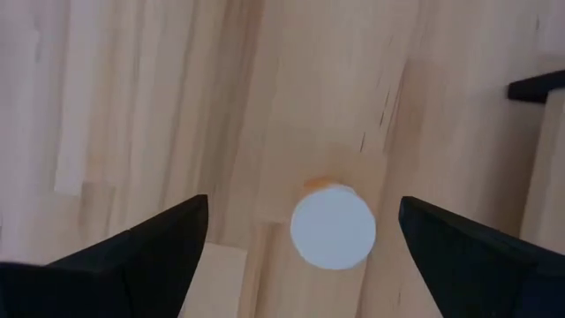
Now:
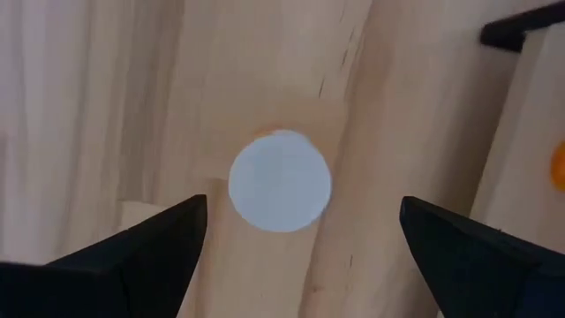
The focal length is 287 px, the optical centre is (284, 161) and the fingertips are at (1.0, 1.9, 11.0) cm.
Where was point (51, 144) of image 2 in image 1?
[145, 190]
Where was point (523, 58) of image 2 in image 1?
[548, 111]
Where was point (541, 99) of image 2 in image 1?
out of view
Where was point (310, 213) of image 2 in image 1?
[358, 252]
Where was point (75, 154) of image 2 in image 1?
[162, 198]
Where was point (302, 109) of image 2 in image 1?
[346, 160]
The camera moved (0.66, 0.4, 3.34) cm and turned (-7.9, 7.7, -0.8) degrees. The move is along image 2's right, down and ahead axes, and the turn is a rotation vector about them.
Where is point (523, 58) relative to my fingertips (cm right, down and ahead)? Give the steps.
In image 1: (548, 111)
Lens distortion: small
Corrected for the turn = (548, 111) rotated by (7.9, -7.7, 0.8) degrees = (492, 80)
Shift in x = 492 - 523 = -31 px
Pixels from centre = 492 - 284 = 208 px
Depth = (focal length · move right - pixels from centre · move ahead) / shift = (287 · 0.66 - 208 · 3.34) / (-31) = (189.42 - 694.72) / (-31) = -505.3 / (-31) = 16.3 cm
Right of the camera ≈ 13.8 cm
Down from the camera ≈ -5.9 cm
From the fingertips = (right, down, depth) - fingertips = (13.8, -5.9, 16.3) - (1.0, 1.9, 11.0) = (12.8, -7.8, 5.3) cm
Is that point where the fingertips would close? no
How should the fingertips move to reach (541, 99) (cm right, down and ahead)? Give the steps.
In image 1: out of view, so can't triangulate
Estimated depth ≈ 15.5 cm
Right of the camera ≈ 14.1 cm
Down from the camera ≈ -3.4 cm
From the fingertips = (right, down, depth) - fingertips = (14.1, -3.4, 15.5) - (1.0, 1.9, 11.0) = (13.1, -5.3, 4.5) cm
Is that point where the fingertips would close? no
